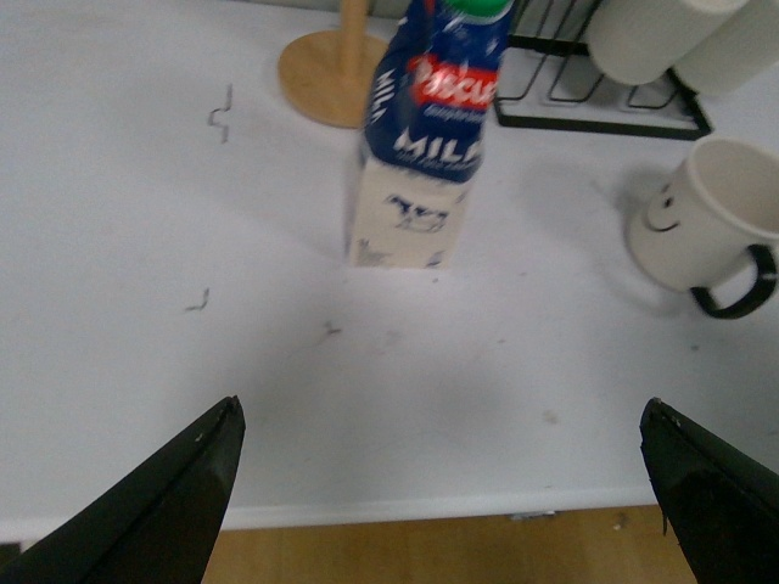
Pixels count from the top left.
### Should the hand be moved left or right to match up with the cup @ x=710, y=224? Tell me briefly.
Right!

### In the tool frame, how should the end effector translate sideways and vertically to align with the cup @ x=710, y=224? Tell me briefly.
You'd move 20.5cm right and 4.8cm down.

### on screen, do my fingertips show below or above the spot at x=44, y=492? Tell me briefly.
The fingertips appear above the spot at x=44, y=492 in the picture.

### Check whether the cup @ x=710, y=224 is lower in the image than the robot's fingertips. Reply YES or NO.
NO.

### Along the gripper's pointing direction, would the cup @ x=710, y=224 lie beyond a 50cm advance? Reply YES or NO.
NO

